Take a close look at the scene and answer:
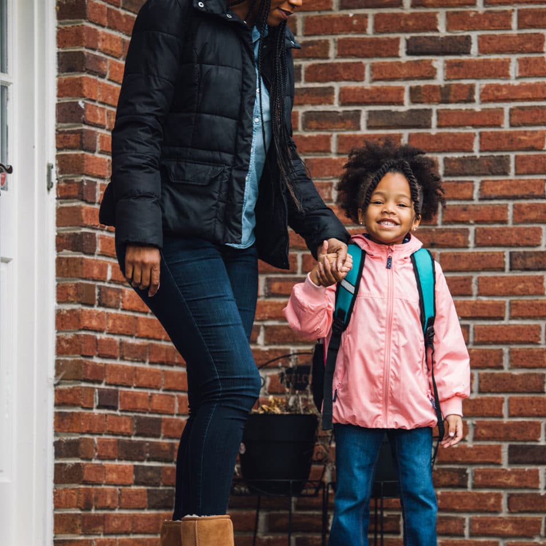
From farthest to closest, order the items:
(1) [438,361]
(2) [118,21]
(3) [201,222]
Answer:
(2) [118,21], (1) [438,361], (3) [201,222]

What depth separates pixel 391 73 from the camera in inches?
302

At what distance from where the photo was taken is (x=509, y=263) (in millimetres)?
7518

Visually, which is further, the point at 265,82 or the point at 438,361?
the point at 438,361

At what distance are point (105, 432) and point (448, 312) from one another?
58.2 inches

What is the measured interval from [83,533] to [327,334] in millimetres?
1274

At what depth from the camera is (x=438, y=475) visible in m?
7.44

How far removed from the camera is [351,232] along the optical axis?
7649 millimetres

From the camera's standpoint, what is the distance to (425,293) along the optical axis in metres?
5.99

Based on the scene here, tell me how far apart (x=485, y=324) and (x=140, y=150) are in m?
3.22

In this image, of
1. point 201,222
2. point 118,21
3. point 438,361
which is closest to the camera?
point 201,222

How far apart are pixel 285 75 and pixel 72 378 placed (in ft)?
6.60

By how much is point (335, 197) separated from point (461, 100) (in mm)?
653

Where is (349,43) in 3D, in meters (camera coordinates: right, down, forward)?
(0.32, -0.95, 7.72)

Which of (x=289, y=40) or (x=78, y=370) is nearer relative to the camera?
(x=289, y=40)

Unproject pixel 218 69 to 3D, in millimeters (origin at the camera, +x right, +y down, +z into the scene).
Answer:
(-140, -519, 4750)

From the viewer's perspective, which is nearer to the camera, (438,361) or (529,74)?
(438,361)

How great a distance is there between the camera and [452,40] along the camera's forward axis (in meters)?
7.67

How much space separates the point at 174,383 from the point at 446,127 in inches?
60.1

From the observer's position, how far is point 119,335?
6985 mm

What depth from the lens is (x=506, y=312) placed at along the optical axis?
7.49 m

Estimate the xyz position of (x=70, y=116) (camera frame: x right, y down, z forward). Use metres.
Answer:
(-0.74, -0.58, 6.85)

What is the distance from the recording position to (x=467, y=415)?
24.4 feet
